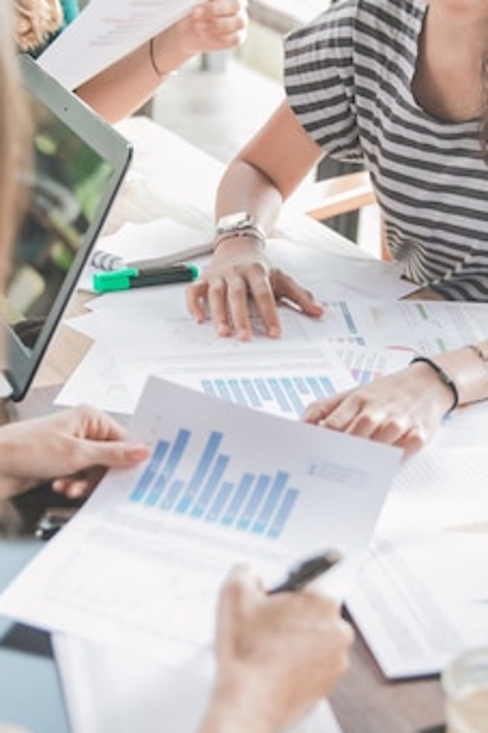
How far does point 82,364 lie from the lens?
136 cm

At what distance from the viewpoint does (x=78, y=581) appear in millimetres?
998

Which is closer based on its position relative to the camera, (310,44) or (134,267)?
(134,267)

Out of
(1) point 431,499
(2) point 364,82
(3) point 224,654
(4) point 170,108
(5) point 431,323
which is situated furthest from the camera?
(4) point 170,108

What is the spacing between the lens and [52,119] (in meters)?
1.33

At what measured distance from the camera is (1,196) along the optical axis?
0.73 meters

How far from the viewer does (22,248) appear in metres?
1.32

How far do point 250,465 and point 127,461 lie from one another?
0.11 m

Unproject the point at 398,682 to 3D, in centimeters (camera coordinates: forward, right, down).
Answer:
(93, 11, 23)

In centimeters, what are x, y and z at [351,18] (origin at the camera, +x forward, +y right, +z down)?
(186, 15, -49)

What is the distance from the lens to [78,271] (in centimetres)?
125

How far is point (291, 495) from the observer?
3.55ft

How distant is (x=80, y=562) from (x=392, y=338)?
0.56 m

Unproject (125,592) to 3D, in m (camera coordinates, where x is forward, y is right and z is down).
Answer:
(0.99, -0.09, 0.17)

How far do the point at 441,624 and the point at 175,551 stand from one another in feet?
0.70

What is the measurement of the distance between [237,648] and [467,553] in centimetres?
27

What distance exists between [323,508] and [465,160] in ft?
2.64

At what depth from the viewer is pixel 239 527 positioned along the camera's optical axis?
3.47ft

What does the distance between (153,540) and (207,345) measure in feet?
1.35

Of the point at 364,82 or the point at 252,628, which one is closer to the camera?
the point at 252,628

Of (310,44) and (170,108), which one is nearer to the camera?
(310,44)

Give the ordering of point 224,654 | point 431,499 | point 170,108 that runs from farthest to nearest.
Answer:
1. point 170,108
2. point 431,499
3. point 224,654

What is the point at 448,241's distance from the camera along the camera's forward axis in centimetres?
179
